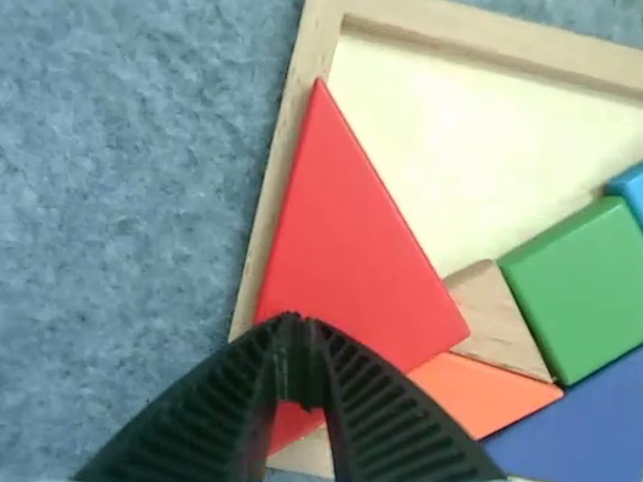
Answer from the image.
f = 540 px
farther-by the red triangle seen at x=342, y=228 vs point x=195, y=408 (cm):
3.6
farther-by point x=580, y=7 vs point x=265, y=409 (cm):
3.9
farther-by the green square seen at x=590, y=290 vs point x=262, y=408 (cm):
3.5
the square wooden tray seen at x=482, y=39 depth (from camera) (cm):
13.5
